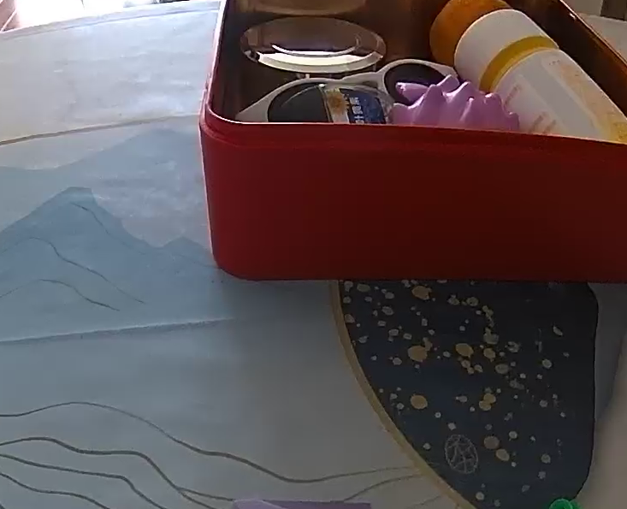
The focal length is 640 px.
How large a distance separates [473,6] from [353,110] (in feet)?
0.364

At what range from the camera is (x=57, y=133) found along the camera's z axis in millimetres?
316

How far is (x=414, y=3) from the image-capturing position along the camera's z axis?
0.349 metres

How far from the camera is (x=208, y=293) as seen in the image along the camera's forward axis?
230 mm

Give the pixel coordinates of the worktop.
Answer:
(4, 366)

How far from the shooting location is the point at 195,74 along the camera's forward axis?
0.363 m

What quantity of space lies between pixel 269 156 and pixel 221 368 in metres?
0.070

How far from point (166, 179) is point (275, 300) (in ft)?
0.300

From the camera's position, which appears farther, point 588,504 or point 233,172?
point 233,172

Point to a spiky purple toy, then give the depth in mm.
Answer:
[462,109], 229 mm

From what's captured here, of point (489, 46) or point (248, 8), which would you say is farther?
point (248, 8)

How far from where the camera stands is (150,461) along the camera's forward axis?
0.178 metres

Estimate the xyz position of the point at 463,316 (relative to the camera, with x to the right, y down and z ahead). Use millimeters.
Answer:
(54, 21, 226)

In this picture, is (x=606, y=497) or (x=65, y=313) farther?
(x=65, y=313)

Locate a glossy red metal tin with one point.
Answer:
(440, 212)

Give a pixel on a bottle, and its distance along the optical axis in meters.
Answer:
(539, 75), 0.244 meters

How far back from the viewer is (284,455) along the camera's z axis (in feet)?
0.596

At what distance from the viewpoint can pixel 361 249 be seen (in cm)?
22.7

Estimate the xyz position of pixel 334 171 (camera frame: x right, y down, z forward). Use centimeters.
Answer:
(0.7, -2.7, 20.5)

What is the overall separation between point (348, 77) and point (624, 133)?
0.125 metres

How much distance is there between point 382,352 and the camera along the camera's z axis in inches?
8.36
